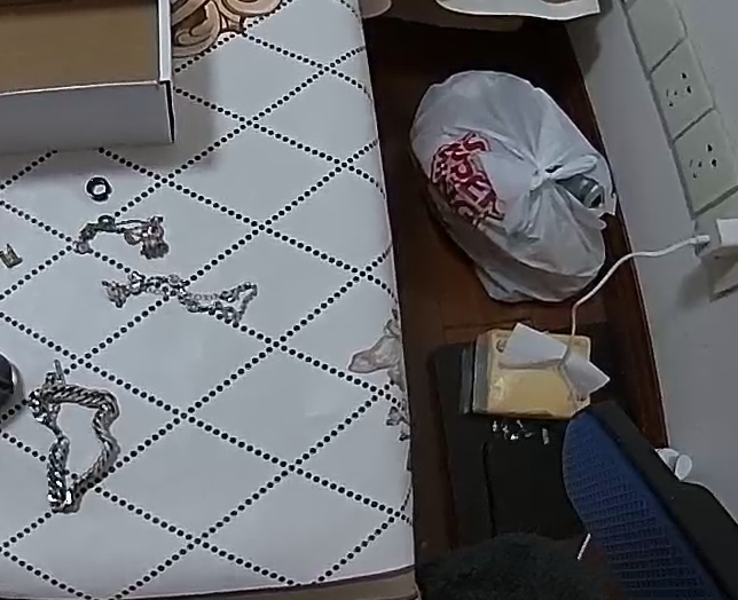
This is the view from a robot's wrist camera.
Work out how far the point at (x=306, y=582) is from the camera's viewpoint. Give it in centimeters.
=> 34.9 cm
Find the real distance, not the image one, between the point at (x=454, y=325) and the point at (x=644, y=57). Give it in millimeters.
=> 397 mm
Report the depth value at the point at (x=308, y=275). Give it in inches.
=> 15.3 in
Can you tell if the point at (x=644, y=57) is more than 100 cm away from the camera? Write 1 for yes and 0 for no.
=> 0
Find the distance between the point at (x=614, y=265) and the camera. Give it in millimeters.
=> 853 mm
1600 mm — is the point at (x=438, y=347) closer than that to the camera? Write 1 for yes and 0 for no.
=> 1
